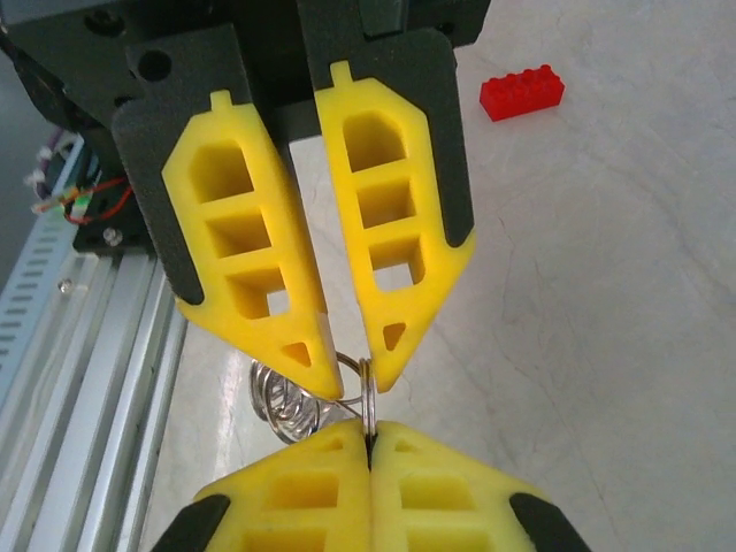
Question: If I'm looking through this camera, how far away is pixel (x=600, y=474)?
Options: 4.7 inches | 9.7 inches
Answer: 9.7 inches

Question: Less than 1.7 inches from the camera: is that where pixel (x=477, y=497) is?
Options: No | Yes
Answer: No

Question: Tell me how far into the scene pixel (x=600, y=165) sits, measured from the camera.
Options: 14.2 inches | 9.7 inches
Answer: 14.2 inches

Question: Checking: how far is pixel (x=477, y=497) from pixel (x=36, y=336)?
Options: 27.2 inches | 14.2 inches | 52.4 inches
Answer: 14.2 inches

